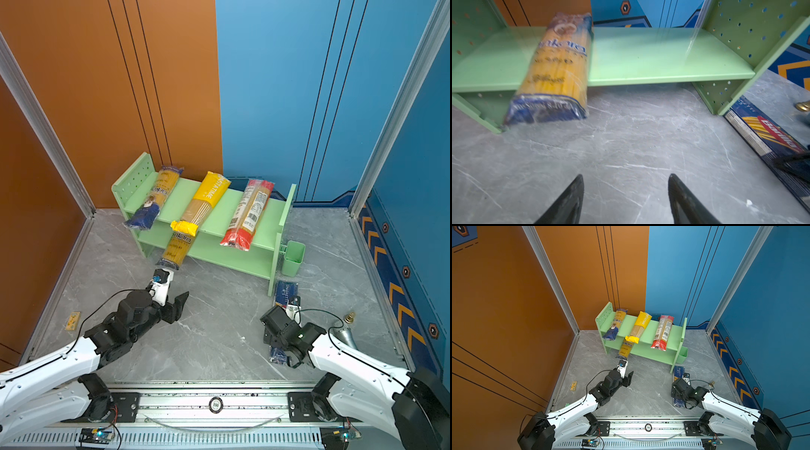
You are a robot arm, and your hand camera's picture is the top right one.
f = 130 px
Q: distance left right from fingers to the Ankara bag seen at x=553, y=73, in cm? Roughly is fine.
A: 8 cm to the left
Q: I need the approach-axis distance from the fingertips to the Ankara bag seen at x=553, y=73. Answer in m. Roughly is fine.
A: Approximately 0.08 m
